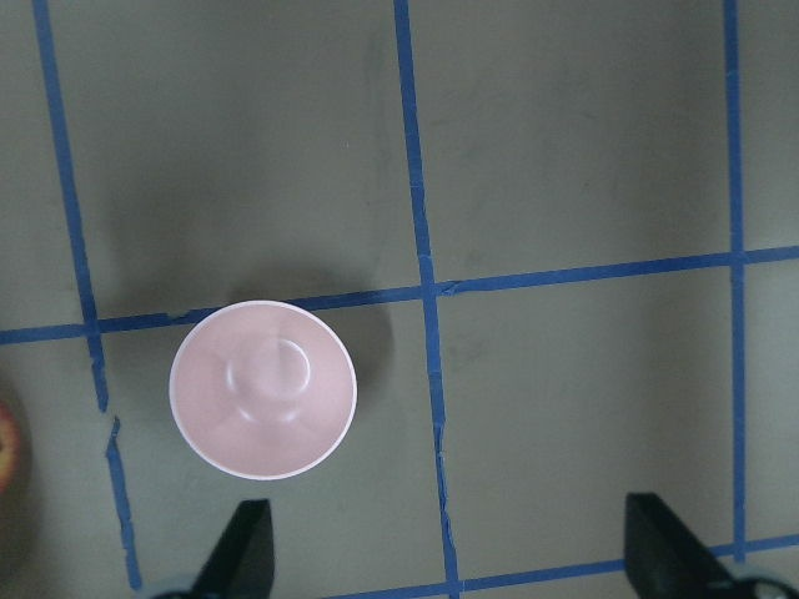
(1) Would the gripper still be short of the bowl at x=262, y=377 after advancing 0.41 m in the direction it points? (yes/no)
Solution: No.
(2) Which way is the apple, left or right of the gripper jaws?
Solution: Left.
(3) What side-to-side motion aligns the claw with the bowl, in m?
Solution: Left 0.116 m.
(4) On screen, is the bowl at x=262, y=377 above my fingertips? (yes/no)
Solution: Yes.
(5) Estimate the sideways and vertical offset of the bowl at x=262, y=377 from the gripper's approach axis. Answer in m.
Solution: Left 0.116 m, then down 0.025 m.
